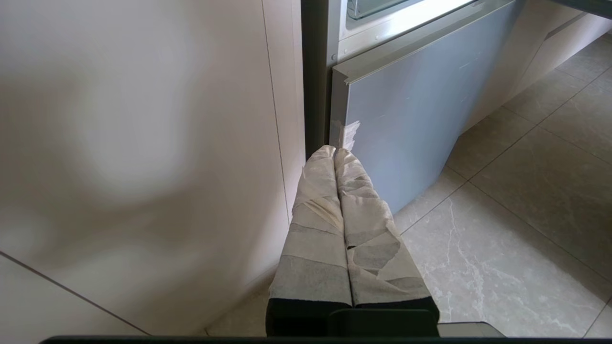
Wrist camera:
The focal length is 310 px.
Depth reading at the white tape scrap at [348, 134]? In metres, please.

The white tape scrap at [348, 134] sits about 0.631 m away.

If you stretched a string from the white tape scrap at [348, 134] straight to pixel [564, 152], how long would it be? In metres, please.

The distance is about 1.413 m.

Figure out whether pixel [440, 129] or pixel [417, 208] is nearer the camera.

Pixel [440, 129], by the look of it.

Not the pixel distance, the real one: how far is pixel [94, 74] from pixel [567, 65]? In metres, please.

I get 2.426 m.

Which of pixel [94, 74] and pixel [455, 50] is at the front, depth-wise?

It's pixel [94, 74].

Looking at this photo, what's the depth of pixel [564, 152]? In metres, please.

The camera is 1.471 m from pixel [564, 152].

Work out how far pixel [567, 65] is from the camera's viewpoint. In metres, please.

Depth: 1.873 m.

